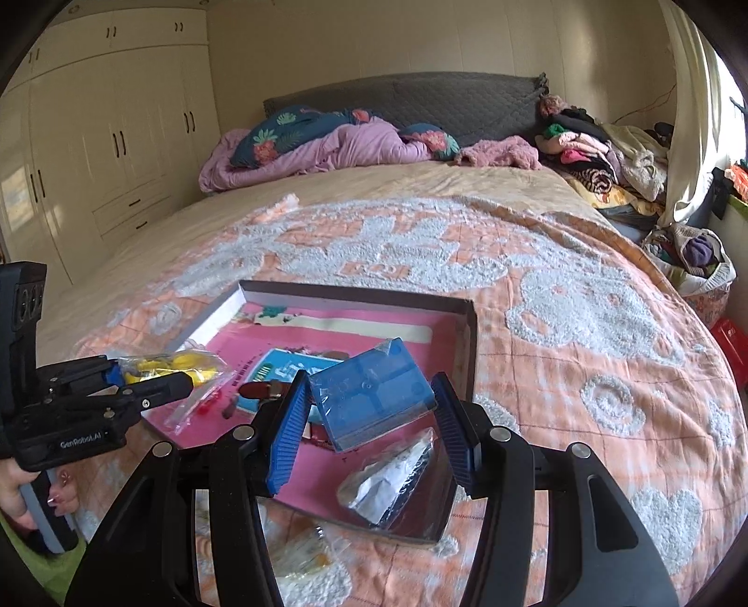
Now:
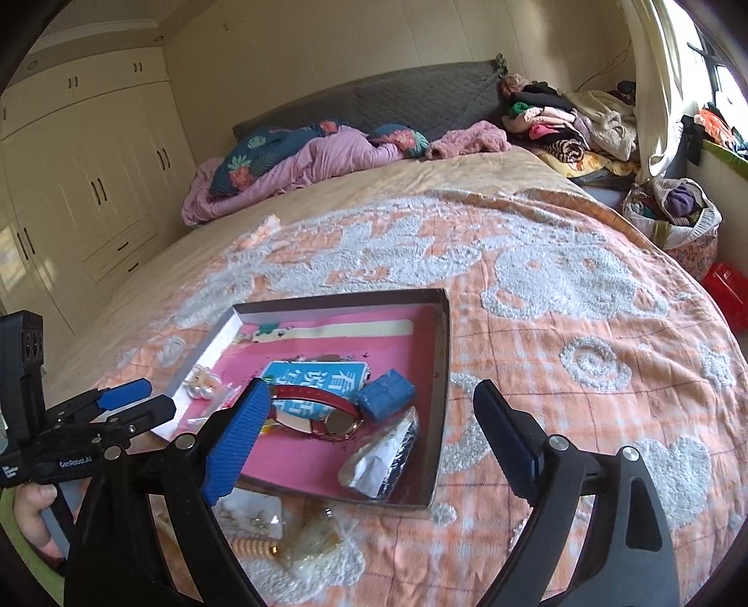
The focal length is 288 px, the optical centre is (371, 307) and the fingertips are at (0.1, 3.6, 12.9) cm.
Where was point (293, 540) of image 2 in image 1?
[275, 554]
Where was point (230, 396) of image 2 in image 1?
[223, 379]
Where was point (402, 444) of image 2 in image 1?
[414, 468]
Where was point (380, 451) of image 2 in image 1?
[390, 473]
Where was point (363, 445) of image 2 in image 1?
[370, 463]
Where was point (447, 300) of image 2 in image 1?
[474, 313]
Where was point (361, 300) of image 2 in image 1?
[378, 298]
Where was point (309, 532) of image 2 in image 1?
[294, 547]
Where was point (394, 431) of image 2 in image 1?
[408, 453]
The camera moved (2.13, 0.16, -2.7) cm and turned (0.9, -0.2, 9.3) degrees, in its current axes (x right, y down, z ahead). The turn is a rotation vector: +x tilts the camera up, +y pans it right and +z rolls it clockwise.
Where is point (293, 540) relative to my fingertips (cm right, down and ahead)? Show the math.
Match in image 1: (275, 554)
Lens distortion: too large to triangulate
Estimated depth ≈ 15.9 cm
Right of the camera ≈ -6.0 cm
Down from the camera ≈ 17.8 cm
From the fingertips = (right, down, depth) − fingertips = (-6.0, 17.8, 15.9) − (0.1, 3.6, 12.9) = (-6.1, 14.2, 3.0) cm
If I closed now, would that point be between the fingertips? no
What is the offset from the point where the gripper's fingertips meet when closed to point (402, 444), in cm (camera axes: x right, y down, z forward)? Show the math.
Match in image 1: (414, 468)
Lens distortion: too large to triangulate
Estimated depth ≈ 17.9 cm
Right of the camera ≈ 2.1 cm
Down from the camera ≈ 9.4 cm
From the fingertips = (right, down, depth) − fingertips = (2.1, 9.4, 17.9) − (0.1, 3.6, 12.9) = (2.0, 5.8, 5.0) cm
If I closed now, would that point be between the fingertips? no
